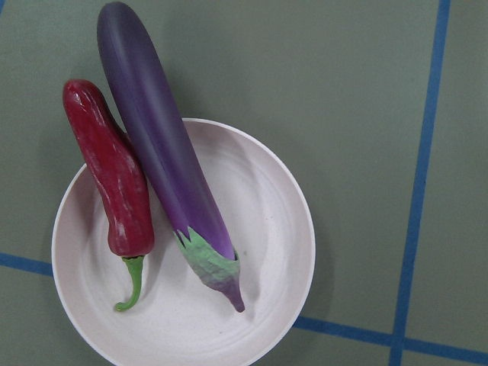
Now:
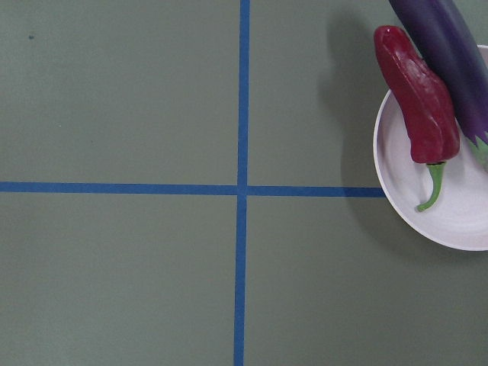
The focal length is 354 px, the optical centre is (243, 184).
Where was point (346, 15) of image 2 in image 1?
[99, 62]
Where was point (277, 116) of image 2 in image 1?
out of view
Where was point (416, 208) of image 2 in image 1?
[115, 306]
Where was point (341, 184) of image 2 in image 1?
[39, 257]
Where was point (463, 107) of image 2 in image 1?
[161, 194]
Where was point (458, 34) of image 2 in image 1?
[155, 105]
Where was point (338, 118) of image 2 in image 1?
[57, 178]
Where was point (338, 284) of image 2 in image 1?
out of view
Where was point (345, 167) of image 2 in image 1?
[50, 238]
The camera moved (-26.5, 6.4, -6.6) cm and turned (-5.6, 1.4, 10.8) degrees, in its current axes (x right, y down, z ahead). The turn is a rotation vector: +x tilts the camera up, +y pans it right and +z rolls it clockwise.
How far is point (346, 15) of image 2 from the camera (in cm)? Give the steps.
In image 1: (99, 62)
Lens distortion: small
Corrected for the turn = (99, 62) rotated by (5.6, -1.4, -10.8) degrees = (59, 52)
Parallax in x = 59 - 346 = -287 px
Pixels from centre = 59 - 243 = -184 px
Depth = (focal length × move right - pixels from centre × move ahead) / parallax = (354 × (-26.5) - (-184) × (-6.6)) / (-287) = (-9381 - 1214.4) / (-287) = -10595.4 / (-287) = 36.9 cm
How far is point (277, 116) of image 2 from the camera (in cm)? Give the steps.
In image 1: out of view, so can't triangulate
Estimated depth ≈ 36.4 cm
